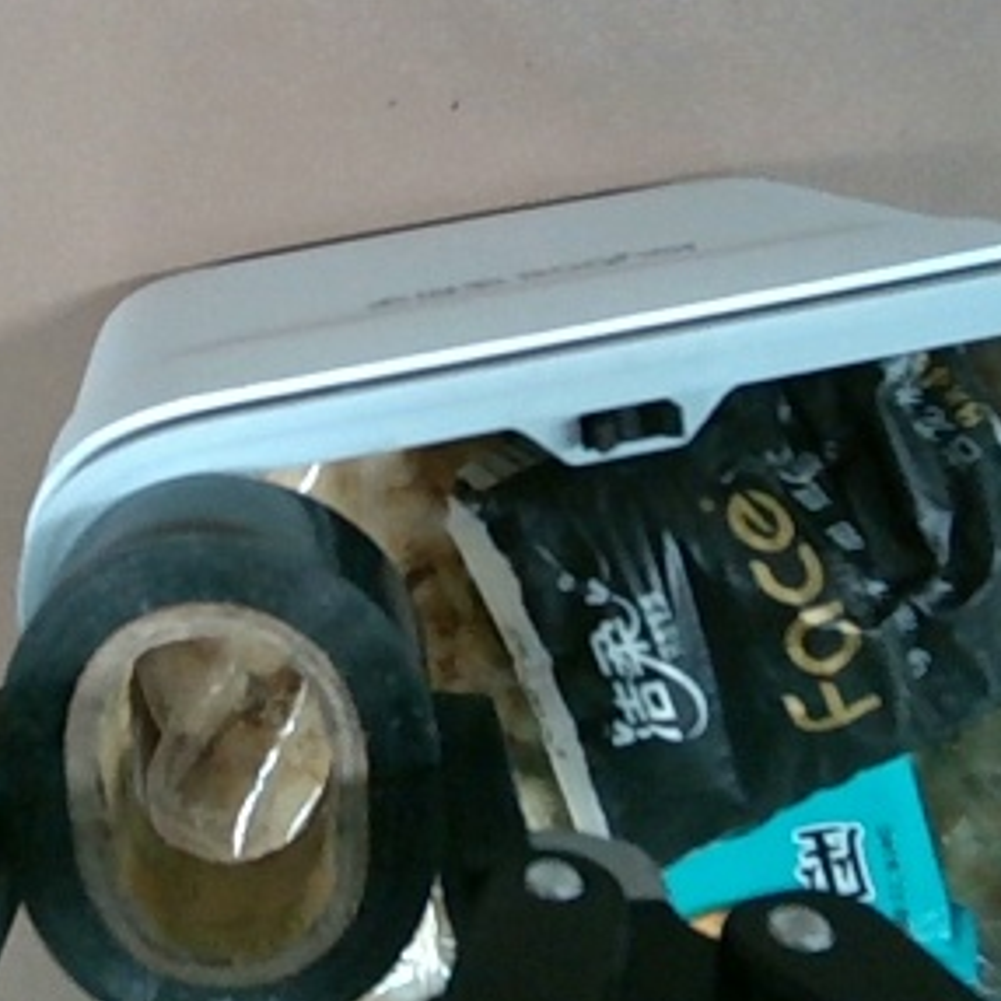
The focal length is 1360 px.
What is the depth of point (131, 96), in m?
0.26
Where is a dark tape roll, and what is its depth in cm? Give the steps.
Position in the image: (211, 946)
Opposite edges: (9, 789), (431, 725)
Size in pixels = √((431 - 9)² + (789 - 725)²) = 427 px
Physical size ≈ 4.4 cm
Depth = focal length · physical size / size in pixels = 1360 · 4.4 / 427 = 14.0 cm
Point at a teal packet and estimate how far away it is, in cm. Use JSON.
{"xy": [855, 838], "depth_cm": 18.3}
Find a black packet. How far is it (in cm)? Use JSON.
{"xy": [866, 575], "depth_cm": 16.6}
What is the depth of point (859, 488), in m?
0.17
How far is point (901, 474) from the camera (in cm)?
16.3
